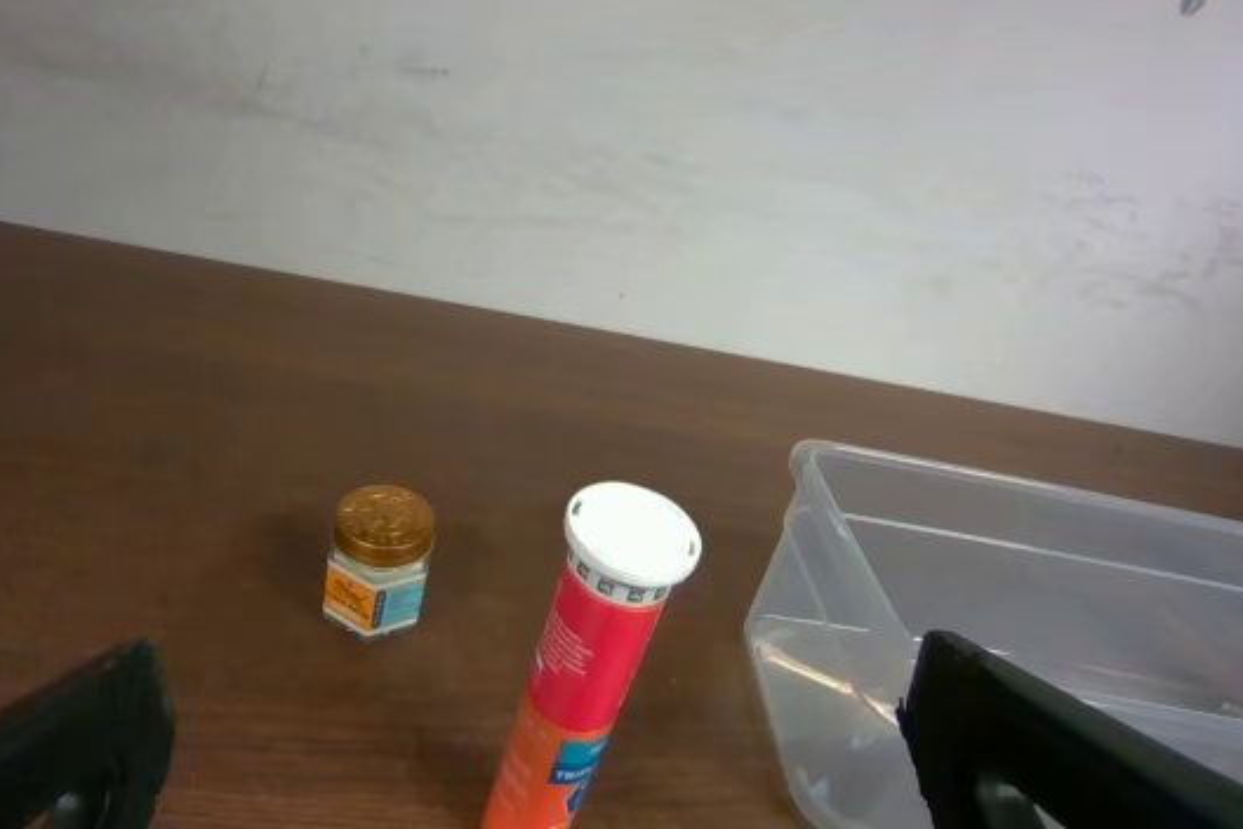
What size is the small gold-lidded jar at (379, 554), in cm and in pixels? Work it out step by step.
Actual size ≈ 6.2 cm
Edge pixels: (365, 637), (392, 486)
Apparent size = √((392 − 365)² + (637 − 486)²) = 153 px
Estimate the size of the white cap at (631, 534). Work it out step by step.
Actual size ≈ 3.3 cm
Edge pixels: (566, 512), (697, 556)
Apparent size = √((697 − 566)² + (556 − 512)²) = 138 px
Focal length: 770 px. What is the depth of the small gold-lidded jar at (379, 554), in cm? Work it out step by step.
Distance from the camera = focal length × actual size ÷ apparent size = 770 × 6.2 ÷ 153 = 31.2 cm
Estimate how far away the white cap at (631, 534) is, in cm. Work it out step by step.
Distance from the camera = focal length × actual size ÷ apparent size = 770 × 3.3 ÷ 138 = 18.4 cm
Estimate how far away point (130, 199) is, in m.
0.570
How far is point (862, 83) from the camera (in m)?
0.561
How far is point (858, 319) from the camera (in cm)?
66.0
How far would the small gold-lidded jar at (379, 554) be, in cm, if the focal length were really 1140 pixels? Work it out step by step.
Distance from the camera = focal length × actual size ÷ apparent size = 1140 × 6.2 ÷ 153 = 46.2 cm
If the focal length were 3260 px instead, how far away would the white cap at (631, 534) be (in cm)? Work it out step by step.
Distance from the camera = focal length × actual size ÷ apparent size = 3260 × 3.3 ÷ 138 = 78.0 cm
